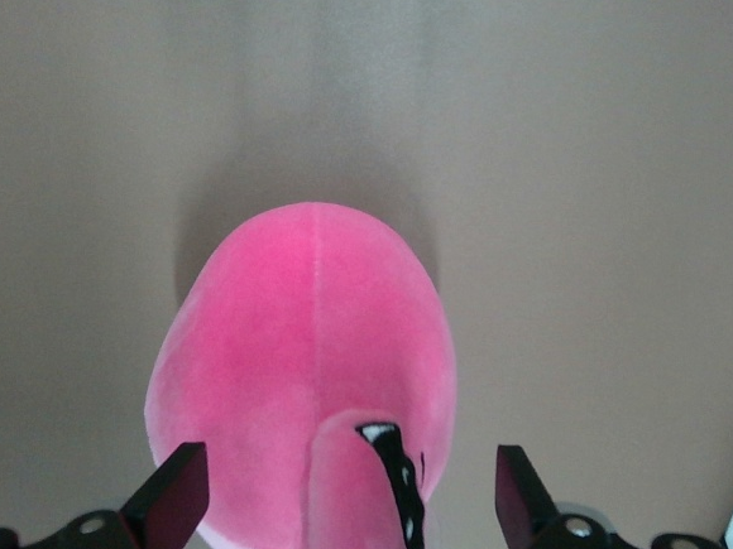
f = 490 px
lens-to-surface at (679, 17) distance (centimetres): 26.2
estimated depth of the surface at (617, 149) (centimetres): 28.1
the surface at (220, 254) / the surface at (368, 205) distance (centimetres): 10.2
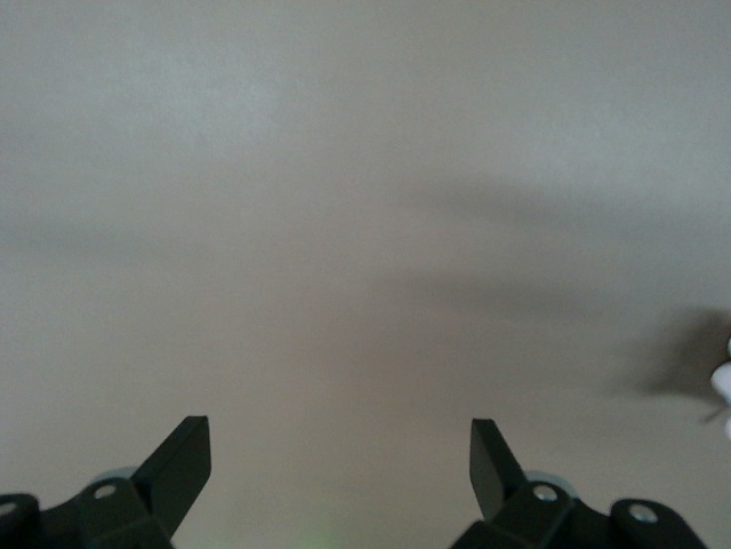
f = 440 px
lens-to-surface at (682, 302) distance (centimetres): 51.4
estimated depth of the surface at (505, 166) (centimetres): 46.7
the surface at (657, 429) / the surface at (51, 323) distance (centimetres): 75.7
